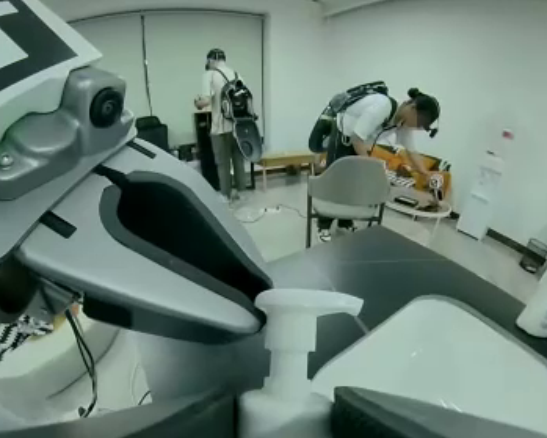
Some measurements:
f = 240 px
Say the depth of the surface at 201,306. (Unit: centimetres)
around 8.8 centimetres
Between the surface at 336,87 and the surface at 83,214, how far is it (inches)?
around 175.3 inches
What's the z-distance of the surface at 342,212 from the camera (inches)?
around 58.0 inches
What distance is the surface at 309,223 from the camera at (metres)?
around 1.841 metres
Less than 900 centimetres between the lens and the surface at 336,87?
yes
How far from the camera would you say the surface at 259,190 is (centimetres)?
around 344.4 centimetres
